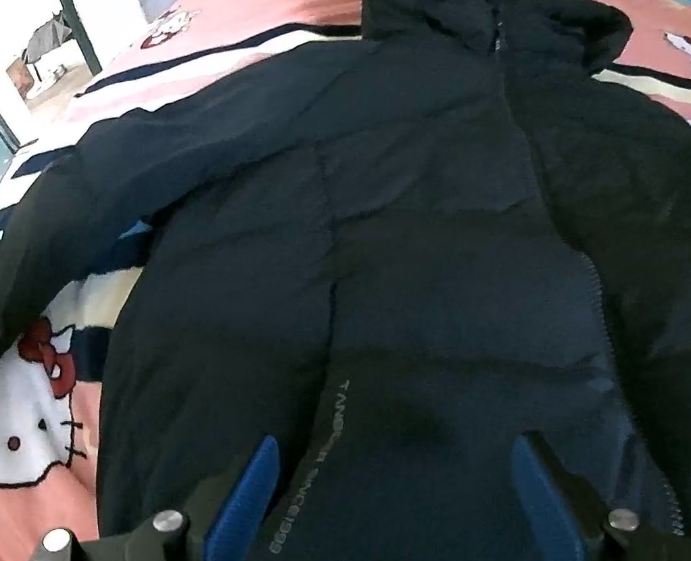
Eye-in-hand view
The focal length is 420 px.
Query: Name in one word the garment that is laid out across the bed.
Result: Jacket
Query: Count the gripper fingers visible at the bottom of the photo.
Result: There are two gripper fingers.
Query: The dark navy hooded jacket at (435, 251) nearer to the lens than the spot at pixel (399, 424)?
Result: No
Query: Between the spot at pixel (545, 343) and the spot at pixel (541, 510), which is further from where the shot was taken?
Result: spot at pixel (545, 343)
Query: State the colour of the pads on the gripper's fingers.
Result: Blue
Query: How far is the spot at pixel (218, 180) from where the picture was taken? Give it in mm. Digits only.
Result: 268
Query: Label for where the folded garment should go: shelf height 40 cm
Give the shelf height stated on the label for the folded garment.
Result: 40 cm
